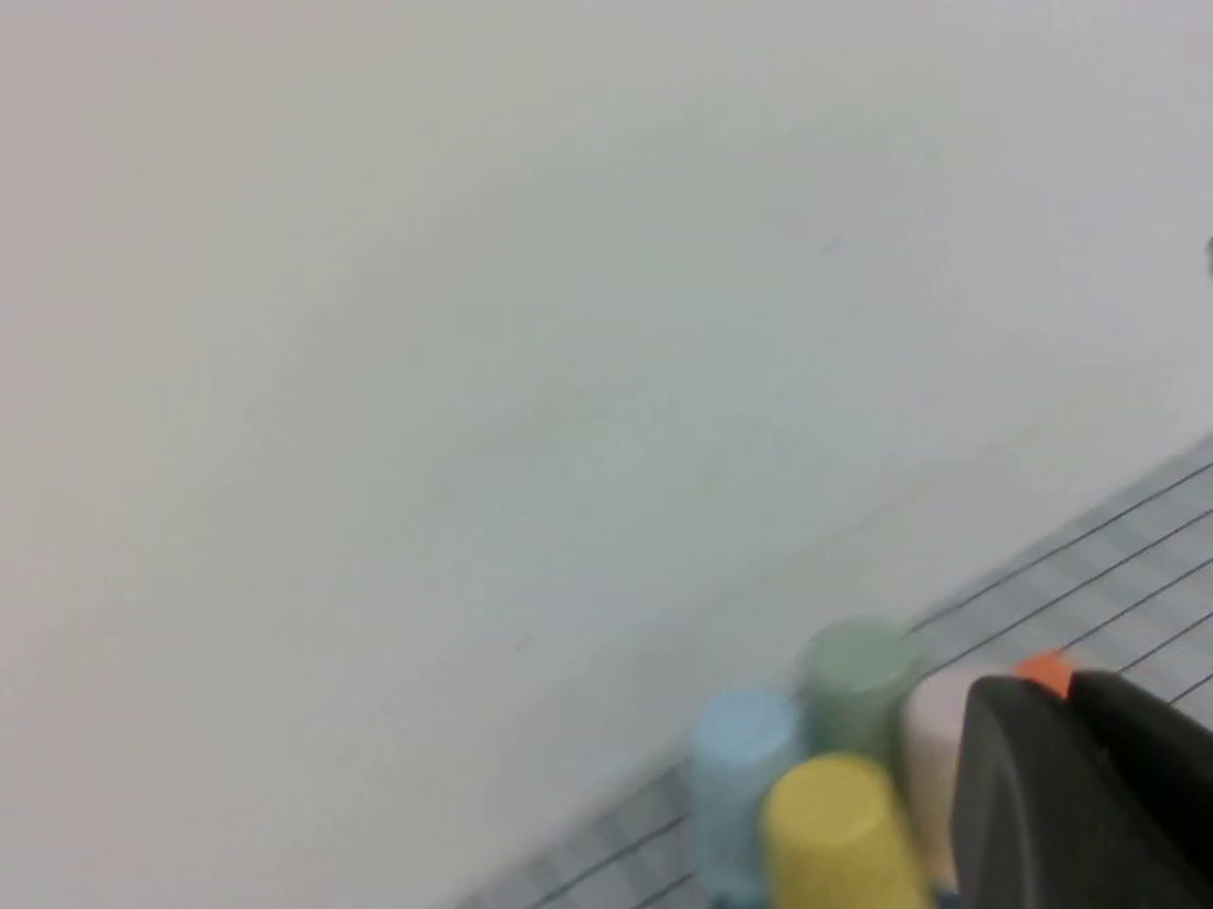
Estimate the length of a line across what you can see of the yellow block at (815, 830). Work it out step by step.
Real size ≈ 6.7 cm
Edges: (764, 830), (906, 830)
Apparent size = 906 - 764 = 142 px
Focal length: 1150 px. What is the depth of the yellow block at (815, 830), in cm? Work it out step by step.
Depth = focal length × real size / apparent size = 1150 × 6.7 / 142 = 54.3 cm
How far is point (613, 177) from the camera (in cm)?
63.0
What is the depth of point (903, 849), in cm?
54.8
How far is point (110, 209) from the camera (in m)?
0.515
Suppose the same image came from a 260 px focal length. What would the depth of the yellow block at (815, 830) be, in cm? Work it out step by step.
Depth = focal length × real size / apparent size = 260 × 6.7 / 142 = 12.3 cm
